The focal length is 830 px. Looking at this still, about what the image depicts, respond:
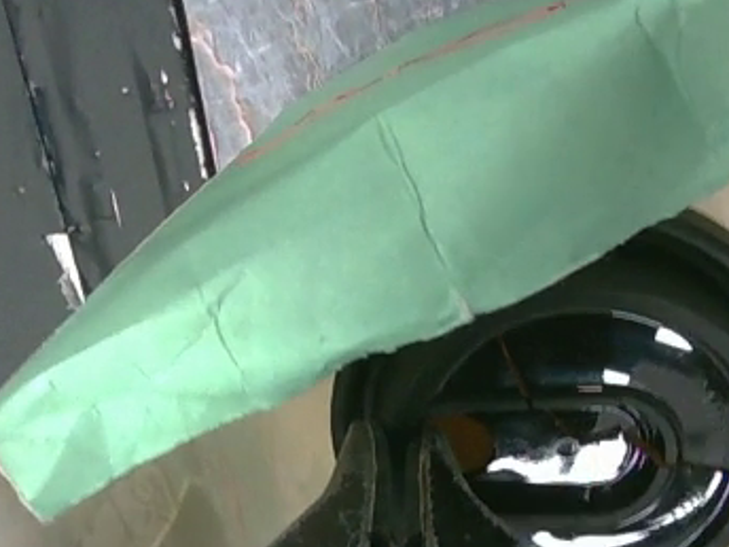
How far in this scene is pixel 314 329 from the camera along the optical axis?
9.8 cm

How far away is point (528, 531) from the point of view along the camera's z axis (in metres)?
0.15

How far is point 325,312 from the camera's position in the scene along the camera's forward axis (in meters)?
0.10

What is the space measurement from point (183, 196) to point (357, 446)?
0.23 m

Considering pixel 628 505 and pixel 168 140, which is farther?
pixel 168 140

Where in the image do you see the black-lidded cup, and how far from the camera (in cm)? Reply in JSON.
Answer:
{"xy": [630, 414], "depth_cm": 14.9}

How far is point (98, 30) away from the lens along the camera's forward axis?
322 millimetres

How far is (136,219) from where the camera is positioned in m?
0.34

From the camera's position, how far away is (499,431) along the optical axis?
0.15 meters

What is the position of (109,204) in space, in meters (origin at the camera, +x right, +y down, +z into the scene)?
(-0.102, -0.027, 0.342)

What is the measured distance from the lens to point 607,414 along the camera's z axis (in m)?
0.15

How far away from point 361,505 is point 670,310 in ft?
0.23

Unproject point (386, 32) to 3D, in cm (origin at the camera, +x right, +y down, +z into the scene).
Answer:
(0.9, -9.1, 32.3)

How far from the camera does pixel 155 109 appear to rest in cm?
33.0

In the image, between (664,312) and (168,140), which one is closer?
(664,312)

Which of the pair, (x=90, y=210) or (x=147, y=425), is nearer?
(x=147, y=425)

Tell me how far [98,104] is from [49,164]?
32mm
